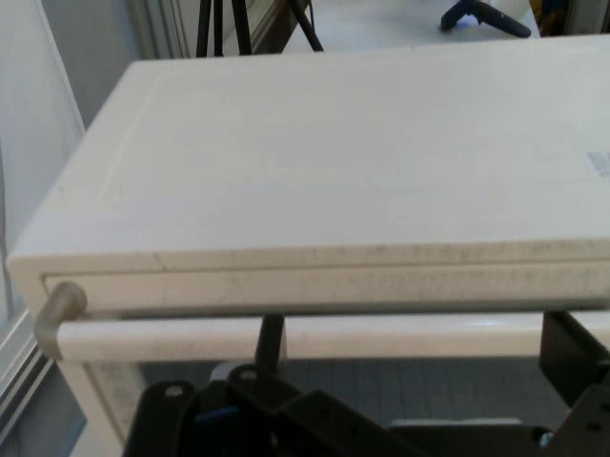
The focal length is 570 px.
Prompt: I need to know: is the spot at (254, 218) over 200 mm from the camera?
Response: Yes.

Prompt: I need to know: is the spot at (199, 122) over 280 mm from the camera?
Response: Yes.

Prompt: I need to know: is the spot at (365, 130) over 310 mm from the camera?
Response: Yes.

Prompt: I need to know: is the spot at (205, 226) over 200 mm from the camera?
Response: Yes.

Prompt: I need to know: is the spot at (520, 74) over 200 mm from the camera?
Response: Yes.

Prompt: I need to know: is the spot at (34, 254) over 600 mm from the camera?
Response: No.

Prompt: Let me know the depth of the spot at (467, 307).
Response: 359 mm.

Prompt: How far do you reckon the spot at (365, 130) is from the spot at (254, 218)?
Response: 131 mm.

